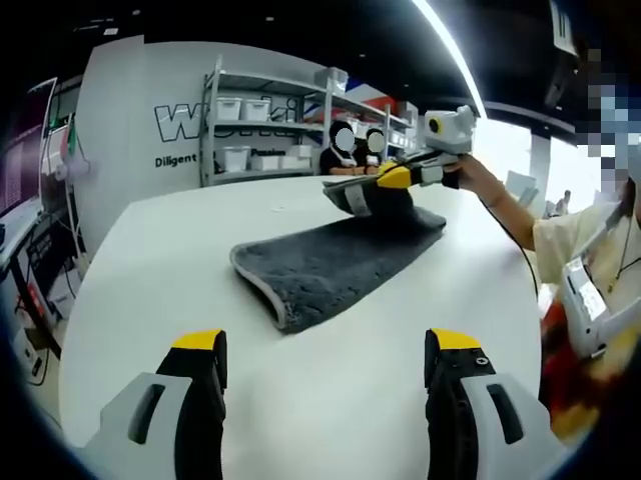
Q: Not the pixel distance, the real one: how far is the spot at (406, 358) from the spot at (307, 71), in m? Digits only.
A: 3.690
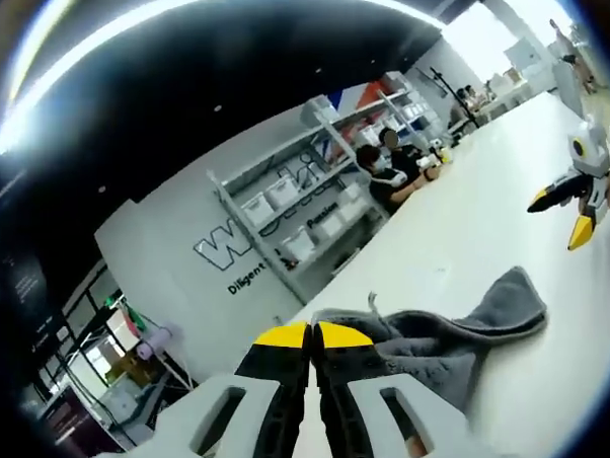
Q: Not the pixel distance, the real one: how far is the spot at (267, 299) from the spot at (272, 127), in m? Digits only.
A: 2.364
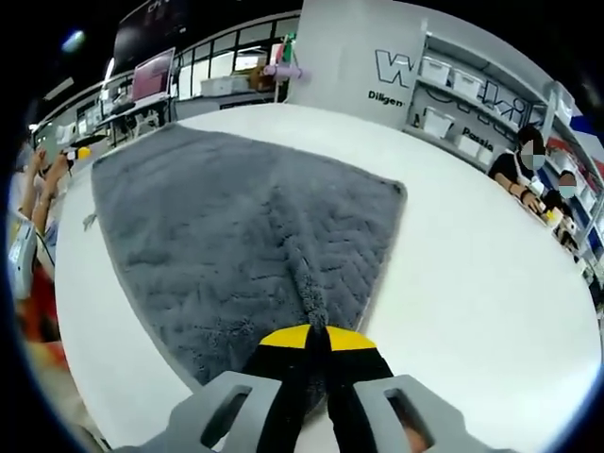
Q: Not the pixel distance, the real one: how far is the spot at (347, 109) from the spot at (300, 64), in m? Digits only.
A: 0.943
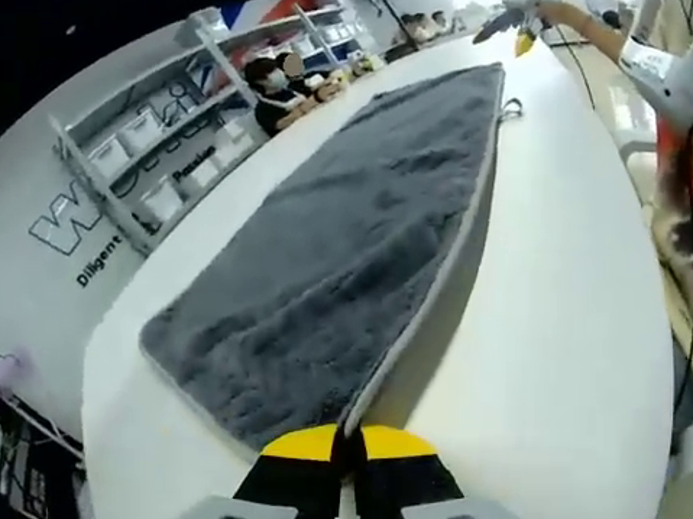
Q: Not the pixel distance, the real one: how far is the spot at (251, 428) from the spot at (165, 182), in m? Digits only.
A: 2.372
